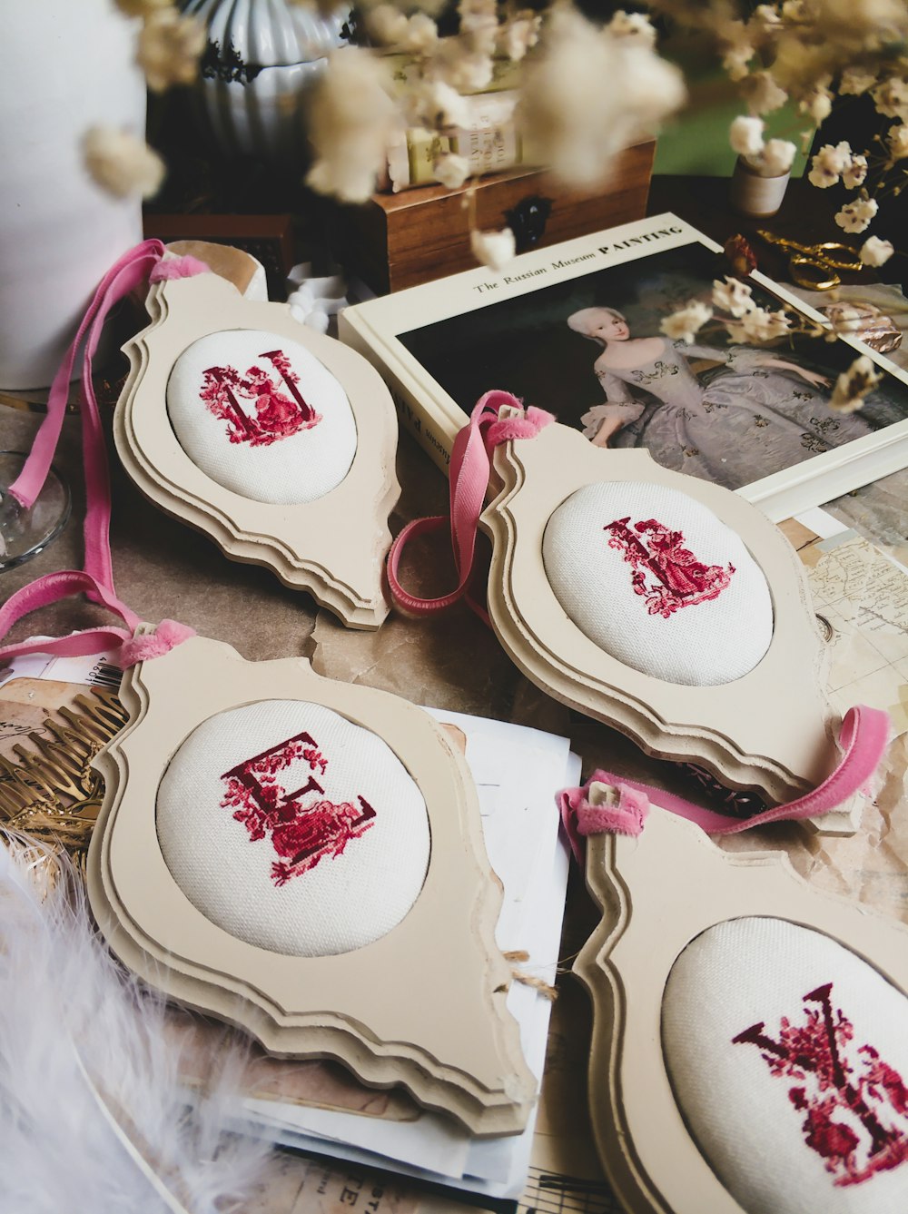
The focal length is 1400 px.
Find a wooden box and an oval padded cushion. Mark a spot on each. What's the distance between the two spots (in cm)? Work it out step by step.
Wooden box: at (500, 202), depth: about 55.2 cm
Oval padded cushion: at (292, 829), depth: about 38.3 cm
Difference in the image plane: about 22.9 cm
Depth difference = 55.2 - 38.3 = 16.9 cm
Total distance = sqrt(difference in the image plane^2 + depth difference^2) = sqrt(22.9^2 + 16.9^2) = 28.5 cm
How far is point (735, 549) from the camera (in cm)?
44.5
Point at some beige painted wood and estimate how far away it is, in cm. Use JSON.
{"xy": [318, 998], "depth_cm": 36.3}
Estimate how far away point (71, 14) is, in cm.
39.7
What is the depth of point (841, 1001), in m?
0.36
